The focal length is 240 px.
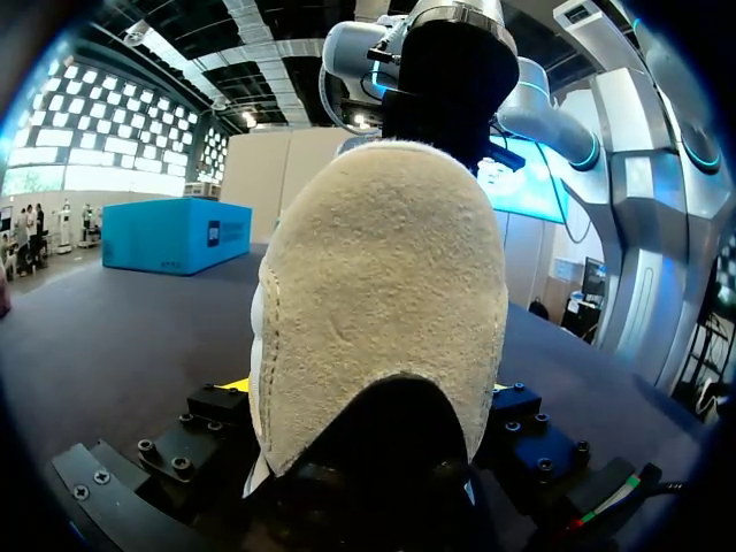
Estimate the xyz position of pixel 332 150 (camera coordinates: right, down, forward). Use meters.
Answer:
(-0.326, -1.301, 2.140)

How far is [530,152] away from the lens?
4.501 ft

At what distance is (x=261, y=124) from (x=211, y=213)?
6512 mm

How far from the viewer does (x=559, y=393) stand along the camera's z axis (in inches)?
5.66

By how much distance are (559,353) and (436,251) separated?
29.0cm

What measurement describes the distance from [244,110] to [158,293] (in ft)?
21.506

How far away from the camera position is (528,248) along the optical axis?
2.183 m

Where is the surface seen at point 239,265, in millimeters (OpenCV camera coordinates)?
(-284, -38, 496)

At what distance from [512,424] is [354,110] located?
19.8cm

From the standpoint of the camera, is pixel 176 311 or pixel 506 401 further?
pixel 176 311

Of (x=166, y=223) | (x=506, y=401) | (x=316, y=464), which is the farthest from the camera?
(x=166, y=223)

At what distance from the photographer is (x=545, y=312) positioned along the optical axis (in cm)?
205.1

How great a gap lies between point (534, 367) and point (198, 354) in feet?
1.010

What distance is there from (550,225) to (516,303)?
1.024 metres

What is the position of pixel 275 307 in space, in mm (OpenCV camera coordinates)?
(-23, 7, 59)

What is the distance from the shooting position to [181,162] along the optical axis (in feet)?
13.852

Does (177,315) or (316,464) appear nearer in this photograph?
(316,464)

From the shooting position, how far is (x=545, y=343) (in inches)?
9.88

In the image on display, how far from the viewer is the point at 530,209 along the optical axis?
1.502 meters

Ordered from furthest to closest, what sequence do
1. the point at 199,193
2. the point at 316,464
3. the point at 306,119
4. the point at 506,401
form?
the point at 306,119 → the point at 199,193 → the point at 506,401 → the point at 316,464

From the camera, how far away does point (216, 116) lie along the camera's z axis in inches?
171.02

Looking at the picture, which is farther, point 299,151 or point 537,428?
point 299,151

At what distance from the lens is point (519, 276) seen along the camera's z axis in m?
2.270
